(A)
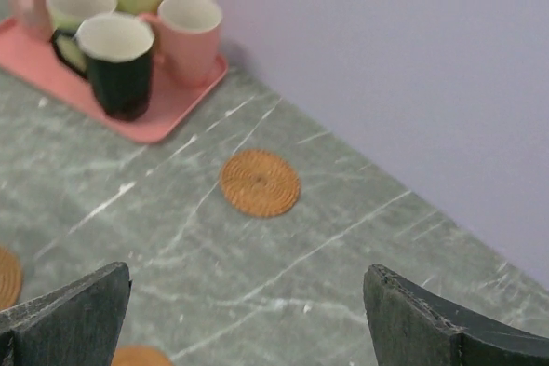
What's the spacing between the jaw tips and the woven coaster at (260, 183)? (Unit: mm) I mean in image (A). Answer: 392 mm
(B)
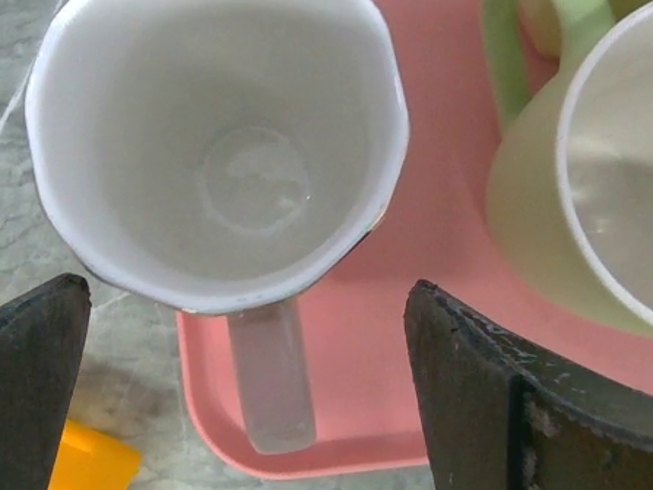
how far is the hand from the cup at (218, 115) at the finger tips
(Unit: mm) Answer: 88 mm
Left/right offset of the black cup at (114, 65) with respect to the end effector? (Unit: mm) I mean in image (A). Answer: 159 mm to the left
